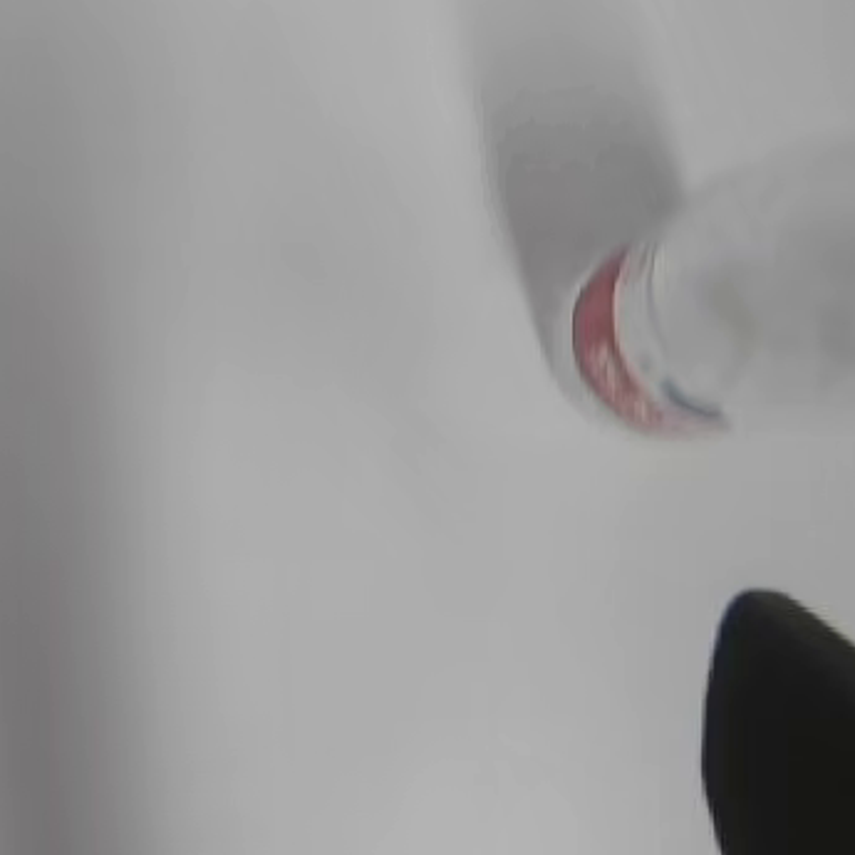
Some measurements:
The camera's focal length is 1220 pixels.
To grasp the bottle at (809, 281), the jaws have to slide right.
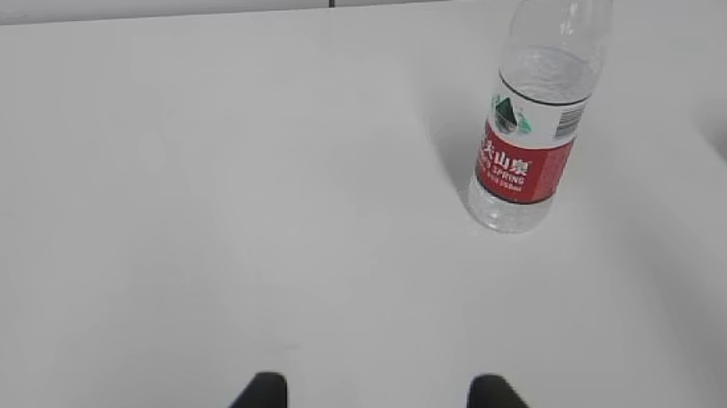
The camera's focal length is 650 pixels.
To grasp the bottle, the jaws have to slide right.
